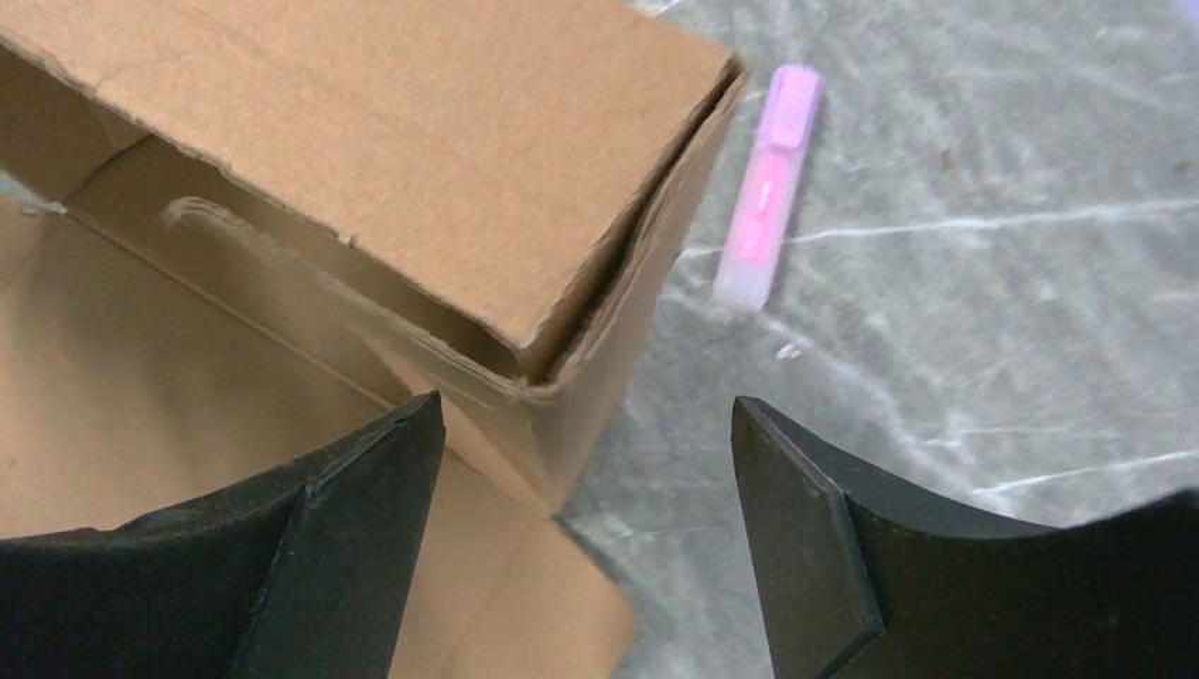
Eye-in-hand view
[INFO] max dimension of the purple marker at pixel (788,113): 12 cm
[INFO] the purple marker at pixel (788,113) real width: 2 cm
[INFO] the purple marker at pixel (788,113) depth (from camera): 27 cm
